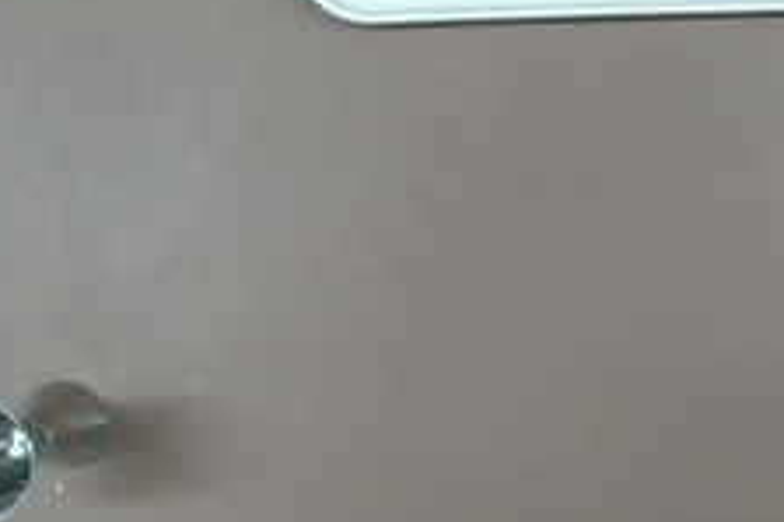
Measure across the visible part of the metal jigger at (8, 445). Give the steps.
Physical span ≈ 4.1 cm
Edges: (2, 404), (17, 505)
Span in pixels = sqrt((17 - 2)^2 + (505 - 404)^2) = 102 px
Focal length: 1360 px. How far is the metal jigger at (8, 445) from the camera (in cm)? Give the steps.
Depth = focal length * physical span / span in pixels = 1360 * 4.1 / 102 = 54.7 cm
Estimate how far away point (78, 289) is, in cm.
60.7
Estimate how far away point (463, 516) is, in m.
0.625
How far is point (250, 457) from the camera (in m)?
0.618
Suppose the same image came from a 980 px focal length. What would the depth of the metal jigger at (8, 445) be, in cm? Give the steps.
Depth = focal length * physical span / span in pixels = 980 * 4.1 / 102 = 39.4 cm
